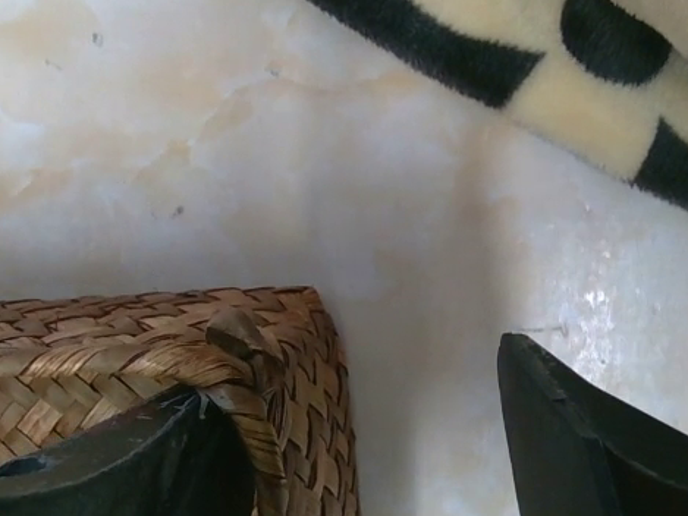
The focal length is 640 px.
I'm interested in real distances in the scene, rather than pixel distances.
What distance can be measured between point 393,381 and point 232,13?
0.361 ft

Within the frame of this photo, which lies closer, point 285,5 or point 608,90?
point 608,90

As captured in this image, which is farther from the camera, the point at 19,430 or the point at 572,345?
the point at 19,430

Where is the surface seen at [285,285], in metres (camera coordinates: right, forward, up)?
(-0.016, 0.179, -0.008)

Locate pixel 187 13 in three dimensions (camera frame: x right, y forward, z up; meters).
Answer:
(-0.042, 0.176, 0.066)

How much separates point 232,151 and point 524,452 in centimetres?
11.0

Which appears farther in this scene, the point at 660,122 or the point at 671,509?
the point at 660,122

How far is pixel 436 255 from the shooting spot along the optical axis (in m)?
0.173

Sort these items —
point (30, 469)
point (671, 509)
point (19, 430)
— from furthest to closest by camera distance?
1. point (19, 430)
2. point (30, 469)
3. point (671, 509)

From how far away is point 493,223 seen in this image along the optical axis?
0.556 feet

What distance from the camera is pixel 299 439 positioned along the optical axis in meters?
0.133

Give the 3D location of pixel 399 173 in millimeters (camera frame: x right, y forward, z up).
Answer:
(15, 172, 23)

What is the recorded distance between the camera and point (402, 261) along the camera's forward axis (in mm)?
174

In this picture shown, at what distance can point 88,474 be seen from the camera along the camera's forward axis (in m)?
0.073

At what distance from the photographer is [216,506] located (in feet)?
0.344

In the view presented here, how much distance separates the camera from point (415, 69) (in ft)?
0.540

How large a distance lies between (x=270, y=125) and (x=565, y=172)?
0.081 metres

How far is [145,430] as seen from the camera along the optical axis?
9.1 cm

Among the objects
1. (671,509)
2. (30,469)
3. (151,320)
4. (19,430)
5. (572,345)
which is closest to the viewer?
(671,509)

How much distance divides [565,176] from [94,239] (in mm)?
132

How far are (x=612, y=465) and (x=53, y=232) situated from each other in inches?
6.50

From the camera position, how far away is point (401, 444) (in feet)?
0.589
